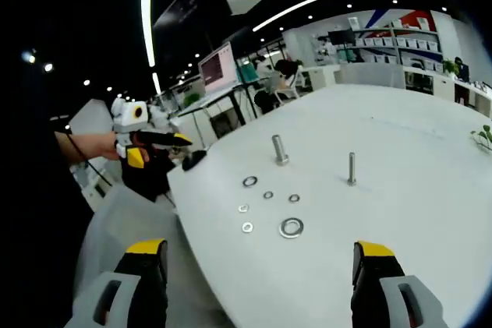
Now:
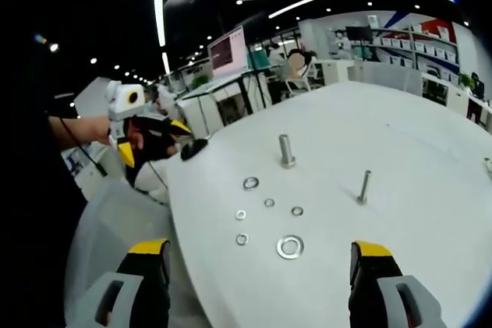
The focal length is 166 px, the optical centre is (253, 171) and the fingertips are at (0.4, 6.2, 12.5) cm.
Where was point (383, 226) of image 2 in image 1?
[373, 203]
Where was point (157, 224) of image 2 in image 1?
[166, 227]
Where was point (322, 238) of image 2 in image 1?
[319, 218]
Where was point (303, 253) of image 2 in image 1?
[303, 232]
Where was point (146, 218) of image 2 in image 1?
[153, 224]
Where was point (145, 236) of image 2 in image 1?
[146, 237]
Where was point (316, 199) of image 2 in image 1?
[310, 186]
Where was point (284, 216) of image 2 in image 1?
[282, 203]
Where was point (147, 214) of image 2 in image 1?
[154, 220]
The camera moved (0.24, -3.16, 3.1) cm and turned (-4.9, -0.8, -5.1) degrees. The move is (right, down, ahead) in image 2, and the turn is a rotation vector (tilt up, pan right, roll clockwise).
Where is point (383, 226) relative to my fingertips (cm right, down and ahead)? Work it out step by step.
In image 1: (373, 203)
Lens distortion: too large to triangulate
Estimated depth ≈ 16.7 cm
Right of the camera ≈ 17.8 cm
Down from the camera ≈ 7.5 cm
Offset = (right, down, depth) − fingertips = (17.8, 7.5, 16.7) − (0.4, 6.2, 12.5) = (17.4, 1.3, 4.2) cm
Between the fingers? no
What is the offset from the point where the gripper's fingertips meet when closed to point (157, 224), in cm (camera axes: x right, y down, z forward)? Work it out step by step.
In image 1: (166, 227)
Lens distortion: too large to triangulate
Estimated depth ≈ 27.1 cm
Right of the camera ≈ -18.6 cm
Down from the camera ≈ 10.3 cm
Offset = (right, down, depth) − fingertips = (-18.6, 10.3, 27.1) − (0.4, 6.2, 12.5) = (-19.0, 4.1, 14.6) cm
Between the fingers? no
